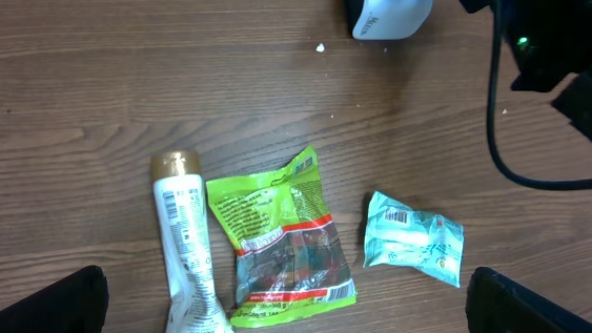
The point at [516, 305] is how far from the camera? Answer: 2.9 in.
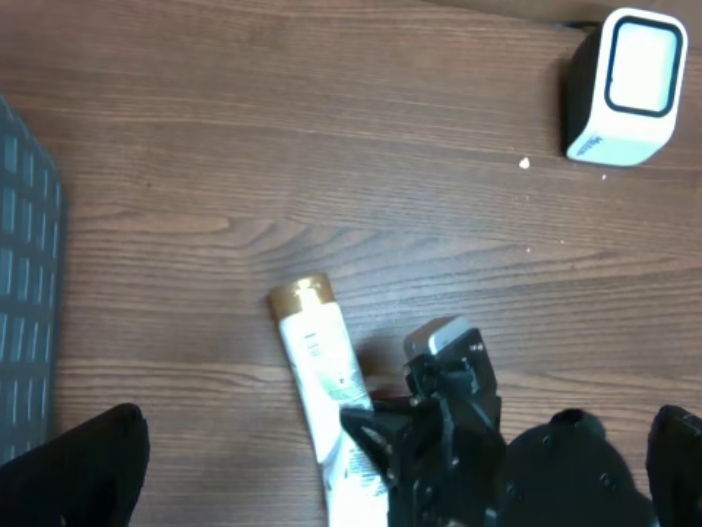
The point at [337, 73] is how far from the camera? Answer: 18.2 in.
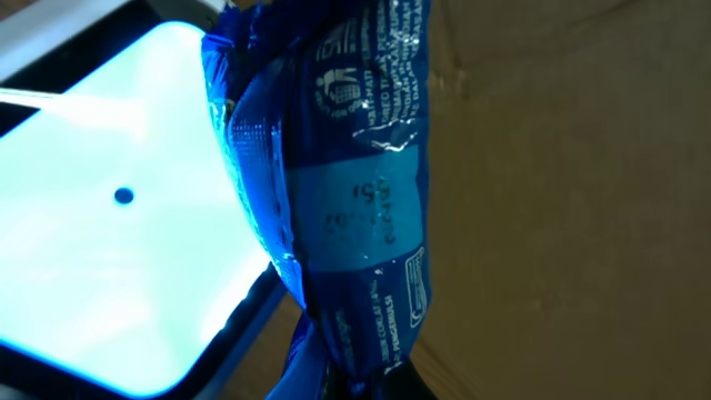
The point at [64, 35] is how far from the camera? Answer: 2.7 in.
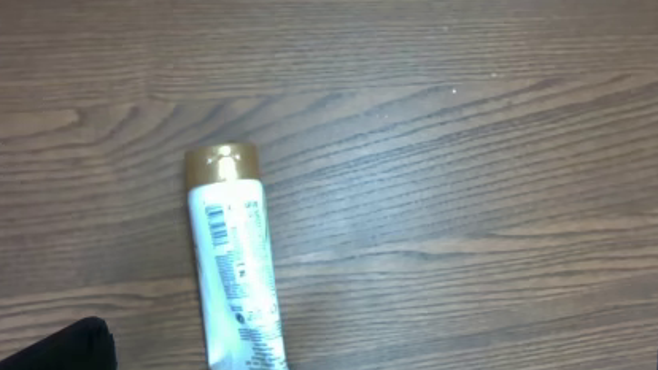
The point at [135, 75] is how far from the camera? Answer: 15.0 in.
